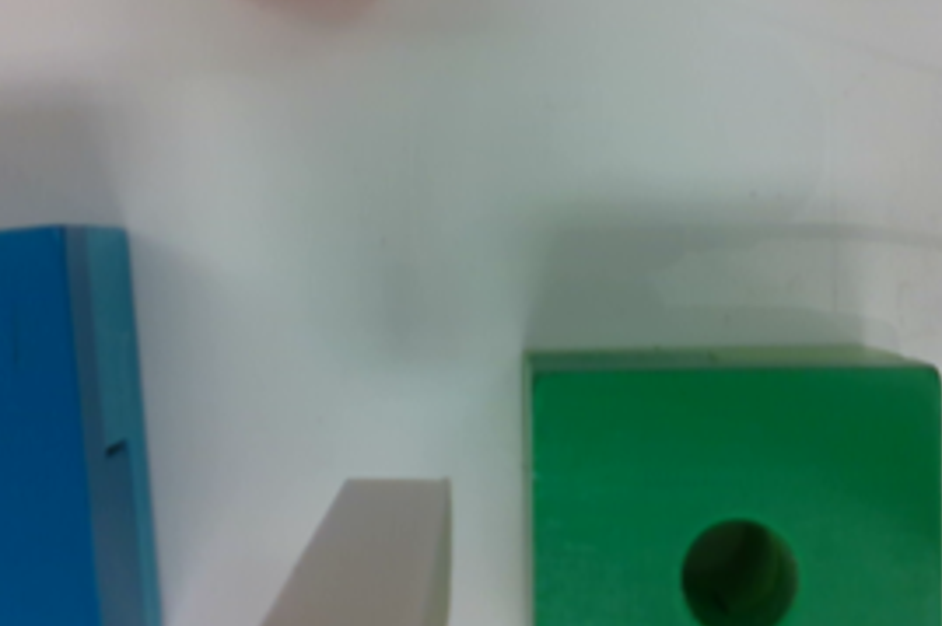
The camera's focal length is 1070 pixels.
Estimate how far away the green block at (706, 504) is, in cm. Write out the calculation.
True size ≈ 5.8 cm
Edges: (535, 507), (941, 502)
Size in pixels = √((941 − 535)² + (507 − 502)²) = 406 px
Distance = focal length × true size ÷ size in pixels = 1070 × 5.8 ÷ 406 = 15.3 cm
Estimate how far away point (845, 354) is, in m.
0.171
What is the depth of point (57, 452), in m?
0.154
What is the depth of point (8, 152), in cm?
18.2
